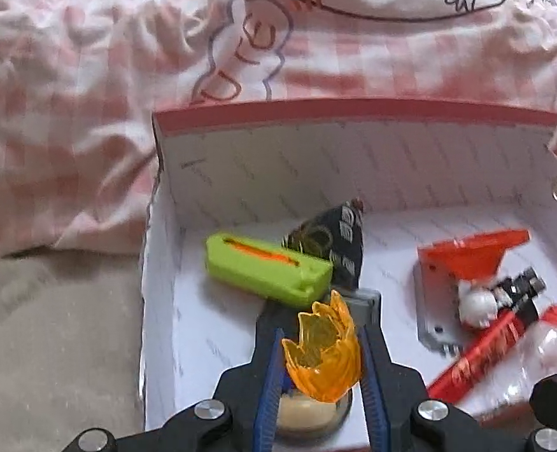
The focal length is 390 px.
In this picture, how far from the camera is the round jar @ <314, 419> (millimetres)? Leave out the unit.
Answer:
152
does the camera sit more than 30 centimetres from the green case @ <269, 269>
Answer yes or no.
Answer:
No.
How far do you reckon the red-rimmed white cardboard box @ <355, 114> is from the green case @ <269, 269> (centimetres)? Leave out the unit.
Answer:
10.1
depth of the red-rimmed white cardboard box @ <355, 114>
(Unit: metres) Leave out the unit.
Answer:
0.215
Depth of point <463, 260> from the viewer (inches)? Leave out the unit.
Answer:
7.9
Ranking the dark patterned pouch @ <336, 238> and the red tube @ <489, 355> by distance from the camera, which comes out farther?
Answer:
dark patterned pouch
